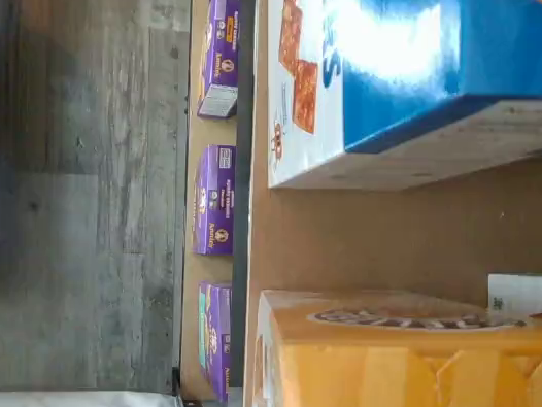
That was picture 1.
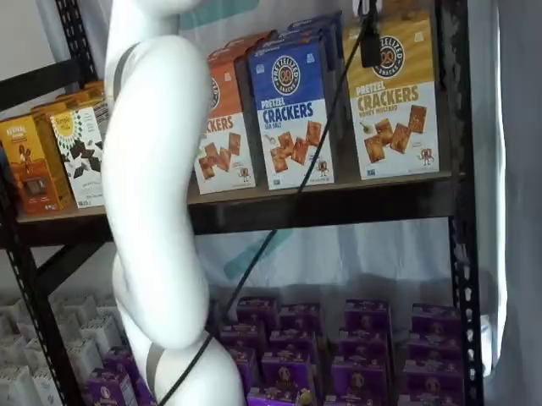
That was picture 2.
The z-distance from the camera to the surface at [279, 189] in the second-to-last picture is 13.0 in.
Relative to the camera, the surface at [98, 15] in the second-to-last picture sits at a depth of 41.0 in.
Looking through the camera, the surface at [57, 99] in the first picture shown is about 40.0 in away.
